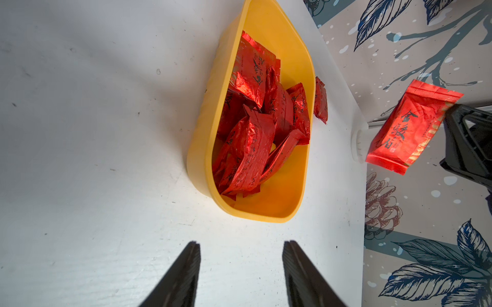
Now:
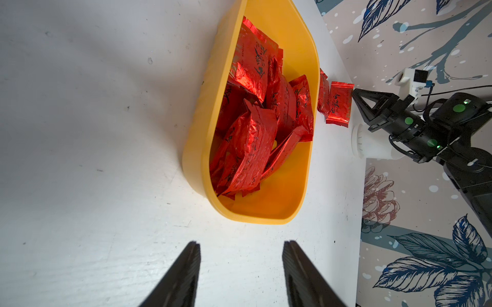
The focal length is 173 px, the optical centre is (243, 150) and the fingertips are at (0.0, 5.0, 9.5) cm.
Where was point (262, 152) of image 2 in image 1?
[261, 154]
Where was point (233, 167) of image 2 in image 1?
[234, 168]
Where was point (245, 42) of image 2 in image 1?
[244, 54]
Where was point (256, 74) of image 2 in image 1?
[254, 82]
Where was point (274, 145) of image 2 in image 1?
[272, 148]
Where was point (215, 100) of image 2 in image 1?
[217, 106]
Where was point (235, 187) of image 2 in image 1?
[236, 186]
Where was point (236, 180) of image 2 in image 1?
[237, 179]
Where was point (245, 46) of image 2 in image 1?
[244, 57]
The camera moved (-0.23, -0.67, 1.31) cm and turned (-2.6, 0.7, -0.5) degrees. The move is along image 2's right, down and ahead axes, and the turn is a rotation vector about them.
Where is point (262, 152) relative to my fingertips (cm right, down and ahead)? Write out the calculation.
Same point in image 1: (261, 154)
Lens distortion: small
Without the rotation = (261, 154) rotated by (2.6, -0.7, 0.5) degrees = (259, 146)
Parallax in y = 146 − 152 = -6 px, too small to triangulate
Depth by eye ≈ 17.3 cm
Right of the camera = (x − centre x) × depth / focal length = (262 − 243) × 17.3 / 173 = 1.9 cm
Down from the camera = (y − centre y) × depth / focal length = (152 − 150) × 17.3 / 173 = 0.2 cm
Offset = (right, down, depth) − fingertips = (1.9, 0.2, 17.3) − (0.0, 5.0, 9.5) = (1.9, -4.8, 7.8) cm
Between the fingers? no
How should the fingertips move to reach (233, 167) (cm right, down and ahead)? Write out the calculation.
Same point in image 1: (234, 168)
Lens distortion: small
Without the rotation = (234, 168) rotated by (2.6, -0.7, 0.5) degrees = (232, 160)
Parallax in y = 160 − 167 = -7 px, too small to triangulate
Depth by eye ≈ 15.7 cm
Right of the camera = (x − centre x) × depth / focal length = (233 − 243) × 15.7 / 173 = -0.9 cm
Down from the camera = (y − centre y) × depth / focal length = (167 − 150) × 15.7 / 173 = 1.5 cm
Offset = (right, down, depth) − fingertips = (-0.9, 1.5, 15.7) − (0.0, 5.0, 9.5) = (-0.9, -3.5, 6.2) cm
Between the fingers? no
